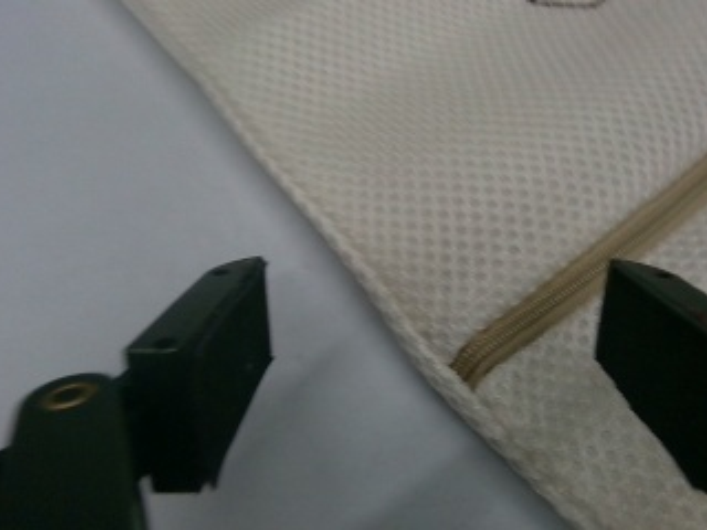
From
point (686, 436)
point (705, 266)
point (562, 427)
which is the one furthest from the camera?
point (705, 266)

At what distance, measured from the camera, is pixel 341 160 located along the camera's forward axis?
0.145 meters

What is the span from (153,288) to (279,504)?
62mm

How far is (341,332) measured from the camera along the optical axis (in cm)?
12.1

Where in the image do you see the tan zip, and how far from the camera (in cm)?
(537,314), 12.0 cm

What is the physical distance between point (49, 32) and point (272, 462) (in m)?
0.167

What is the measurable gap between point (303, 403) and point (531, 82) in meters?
0.127

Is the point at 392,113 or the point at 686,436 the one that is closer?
the point at 686,436

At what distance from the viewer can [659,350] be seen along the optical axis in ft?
0.248

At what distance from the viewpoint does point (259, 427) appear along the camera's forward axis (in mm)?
110

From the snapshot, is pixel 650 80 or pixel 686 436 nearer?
pixel 686 436

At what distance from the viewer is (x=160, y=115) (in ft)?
0.510

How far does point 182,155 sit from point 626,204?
131mm

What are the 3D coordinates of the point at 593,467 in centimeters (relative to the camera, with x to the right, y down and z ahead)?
(4.8, 4.0, 9.1)

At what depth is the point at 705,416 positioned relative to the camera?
6.6 cm

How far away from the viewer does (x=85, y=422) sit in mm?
57

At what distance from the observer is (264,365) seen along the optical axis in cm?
9.9

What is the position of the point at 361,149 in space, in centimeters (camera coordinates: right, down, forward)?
(0.3, -3.6, 14.7)
